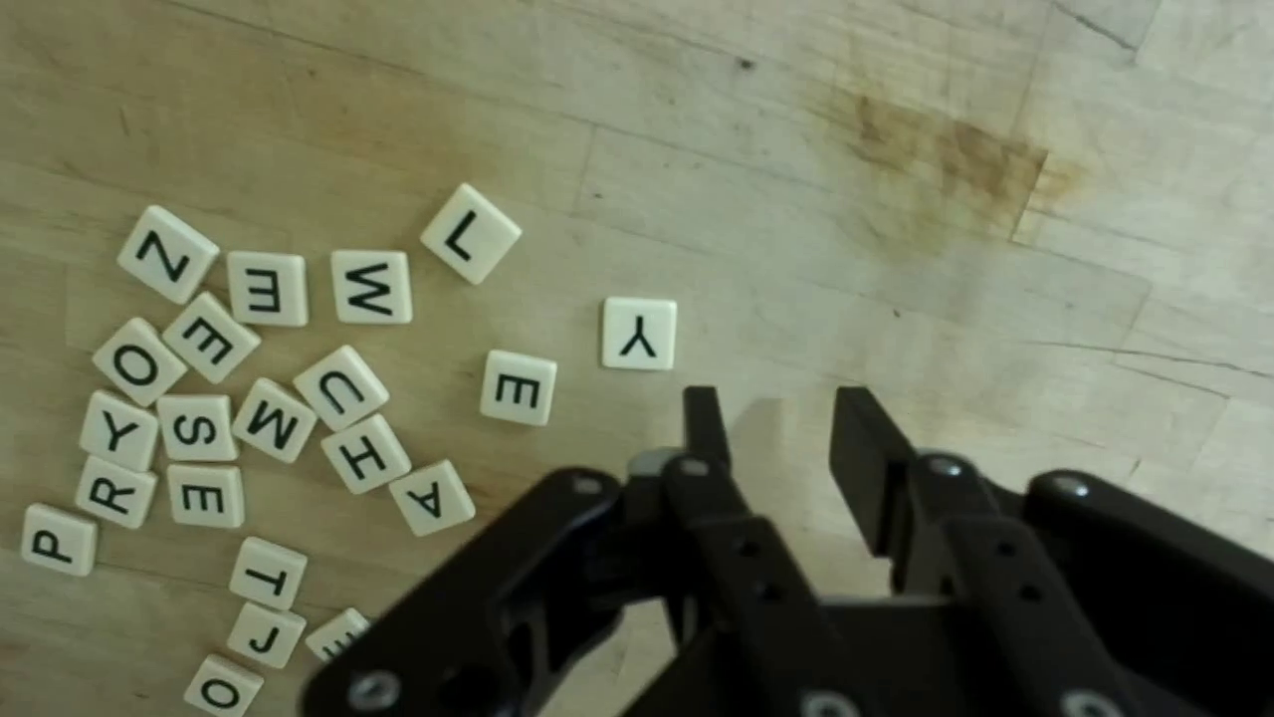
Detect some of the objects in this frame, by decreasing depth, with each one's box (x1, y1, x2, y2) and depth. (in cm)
- white letter tile: [227, 601, 307, 669], 22.3 cm
- white letter tile: [230, 537, 308, 610], 21.6 cm
- white letter tile: [21, 503, 98, 577], 21.3 cm
- white letter tile: [389, 460, 476, 537], 20.9 cm
- white letter tile: [166, 464, 246, 529], 20.8 cm
- white letter tile: [76, 455, 157, 529], 20.8 cm
- white letter tile: [321, 414, 411, 495], 20.3 cm
- white letter tile: [80, 390, 159, 471], 20.2 cm
- white letter tile: [156, 395, 239, 462], 20.1 cm
- white letter tile: [233, 378, 317, 463], 20.0 cm
- white letter tile: [480, 350, 557, 426], 19.9 cm
- white letter tile: [294, 346, 389, 431], 19.7 cm
- white letter tile: [93, 318, 187, 407], 19.5 cm
- white letter tile: [601, 297, 677, 370], 19.5 cm
- white letter tile: [163, 292, 261, 384], 19.3 cm
- white letter tile: [226, 251, 309, 327], 18.9 cm
- white letter tile: [331, 250, 413, 324], 18.8 cm
- white letter tile: [117, 206, 220, 304], 18.5 cm
- white letter tile: [421, 183, 522, 285], 18.4 cm

